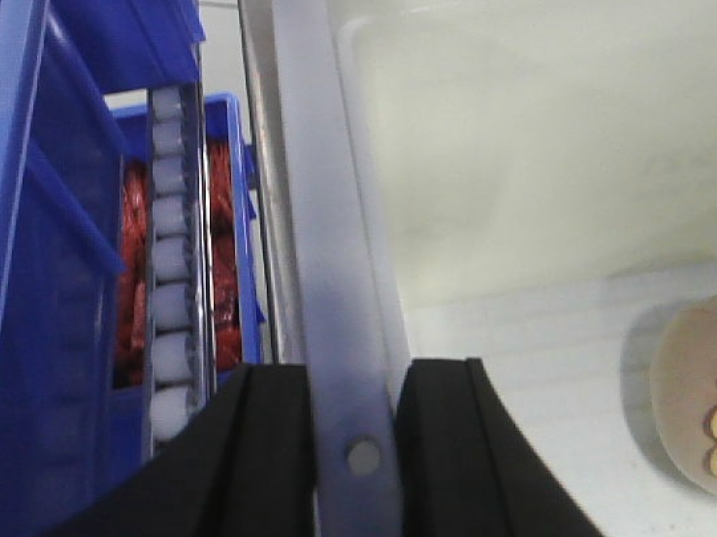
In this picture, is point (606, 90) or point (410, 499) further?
point (606, 90)

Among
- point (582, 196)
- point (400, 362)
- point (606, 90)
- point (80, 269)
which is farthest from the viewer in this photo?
point (80, 269)

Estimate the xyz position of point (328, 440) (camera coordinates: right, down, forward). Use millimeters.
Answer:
(-5, 28, 108)

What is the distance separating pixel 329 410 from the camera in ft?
0.36

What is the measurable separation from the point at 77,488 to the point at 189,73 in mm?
326

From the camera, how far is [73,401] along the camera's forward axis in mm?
347

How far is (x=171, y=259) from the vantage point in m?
0.47

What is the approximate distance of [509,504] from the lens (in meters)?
0.08

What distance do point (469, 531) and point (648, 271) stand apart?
0.33 meters

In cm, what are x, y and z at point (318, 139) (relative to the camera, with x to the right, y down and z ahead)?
(-0.9, -3.0, 15.0)

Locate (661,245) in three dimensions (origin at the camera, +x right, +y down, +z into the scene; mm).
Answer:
(157, -12, 342)

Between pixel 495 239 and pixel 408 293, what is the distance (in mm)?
62

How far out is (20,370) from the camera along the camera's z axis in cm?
29.4

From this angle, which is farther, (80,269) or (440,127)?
(80,269)

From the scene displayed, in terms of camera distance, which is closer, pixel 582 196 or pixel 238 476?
pixel 238 476

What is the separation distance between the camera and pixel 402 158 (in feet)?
0.77

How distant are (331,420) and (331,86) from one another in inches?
3.31

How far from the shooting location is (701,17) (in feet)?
0.66

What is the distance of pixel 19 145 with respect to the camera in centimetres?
25.6

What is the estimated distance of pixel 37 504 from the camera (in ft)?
0.95

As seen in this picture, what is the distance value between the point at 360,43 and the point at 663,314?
257 millimetres

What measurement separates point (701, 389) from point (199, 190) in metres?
0.36

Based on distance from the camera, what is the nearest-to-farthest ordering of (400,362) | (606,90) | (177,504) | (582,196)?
(177,504) < (400,362) < (606,90) < (582,196)
